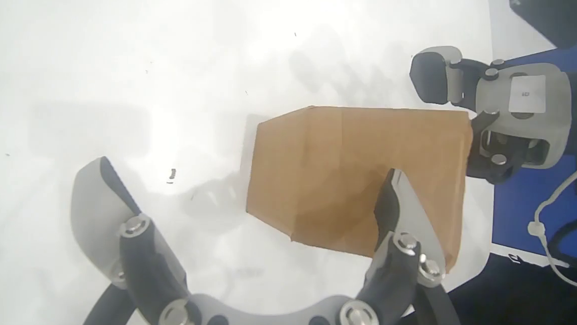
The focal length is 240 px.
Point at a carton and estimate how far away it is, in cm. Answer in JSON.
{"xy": [361, 156], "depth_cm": 13.2}
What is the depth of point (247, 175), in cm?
20.7
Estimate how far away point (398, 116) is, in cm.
12.7
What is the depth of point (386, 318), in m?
0.062
